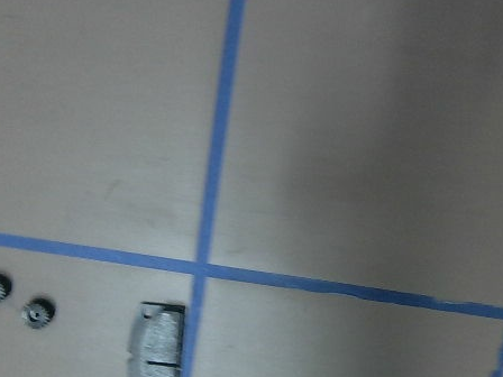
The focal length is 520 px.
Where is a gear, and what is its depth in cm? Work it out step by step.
Location: (39, 311)
Edge pixels: (25, 319), (53, 305)
Size in the image = sqrt((53 - 25)^2 + (319 - 305)^2) = 31 px
Physical size ≈ 2.4 cm
Depth = focal length * physical size / size in the image = 520 * 2.4 / 31 = 40.3 cm
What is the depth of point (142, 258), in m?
0.39
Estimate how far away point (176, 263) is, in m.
0.39
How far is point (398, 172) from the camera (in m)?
0.37
